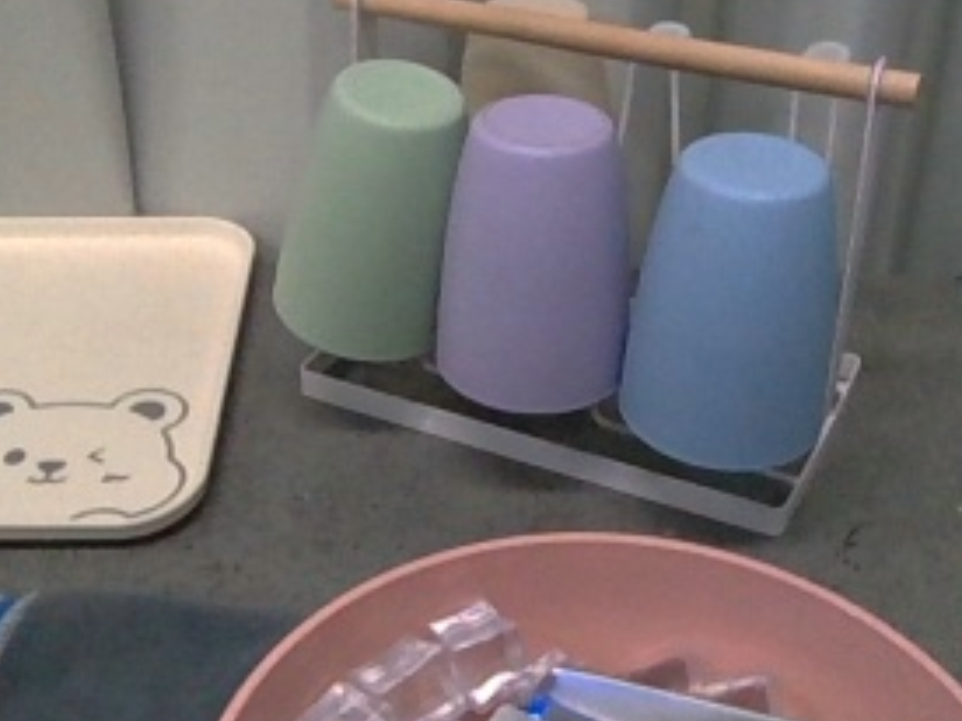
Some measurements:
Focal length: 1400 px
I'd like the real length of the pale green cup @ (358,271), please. About 12.3 centimetres.
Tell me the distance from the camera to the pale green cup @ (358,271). About 56.2 centimetres.
